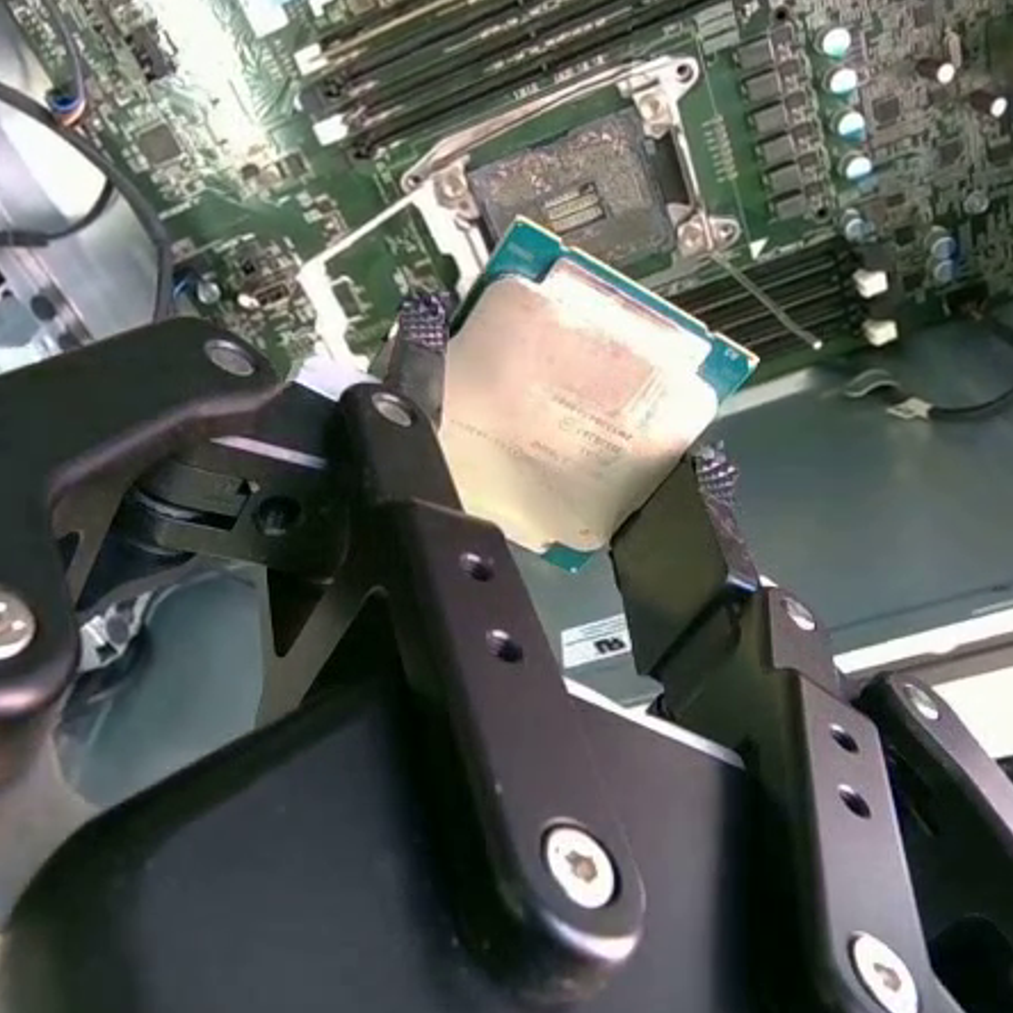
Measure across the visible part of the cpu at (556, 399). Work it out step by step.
Physical size ≈ 4.1 cm
Edge pixels: (452, 336), (670, 469)
Size in pixels = √((670 - 452)² + (469 - 336)²) = 255 px
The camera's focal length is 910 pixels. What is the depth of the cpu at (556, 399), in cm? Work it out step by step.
Distance = focal length × physical size / size in pixels = 910 × 4.1 / 255 = 14.6 cm
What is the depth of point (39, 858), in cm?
6.0
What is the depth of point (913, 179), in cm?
30.2
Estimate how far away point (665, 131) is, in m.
0.29
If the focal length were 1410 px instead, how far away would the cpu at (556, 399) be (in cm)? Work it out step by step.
Distance = focal length × physical size / size in pixels = 1410 × 4.1 / 255 = 22.7 cm
